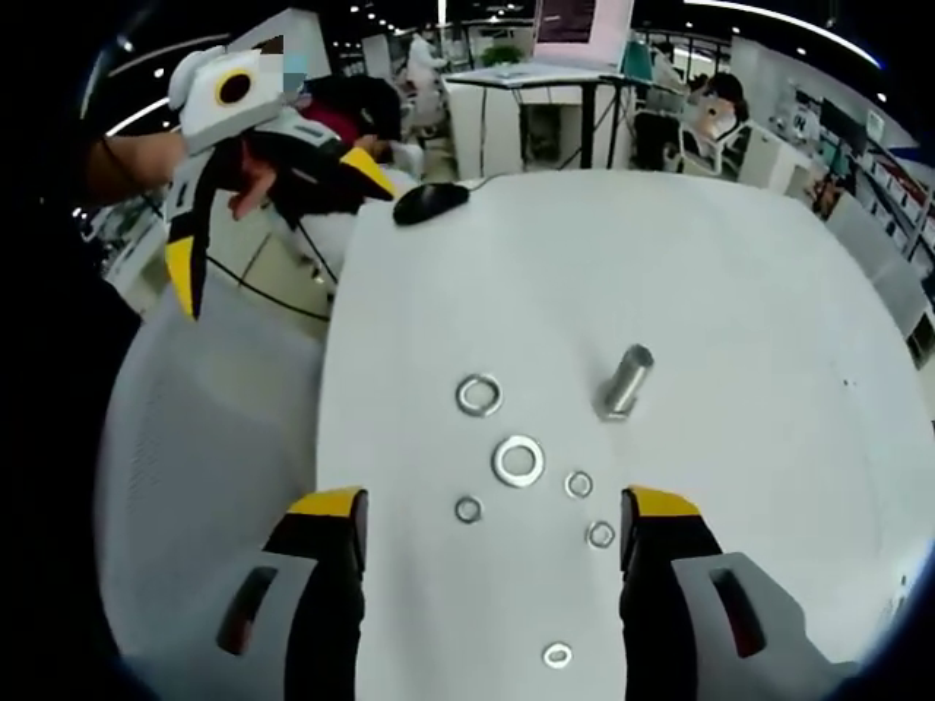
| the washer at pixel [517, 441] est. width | 34 mm |
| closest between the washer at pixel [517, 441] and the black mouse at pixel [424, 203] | The washer |
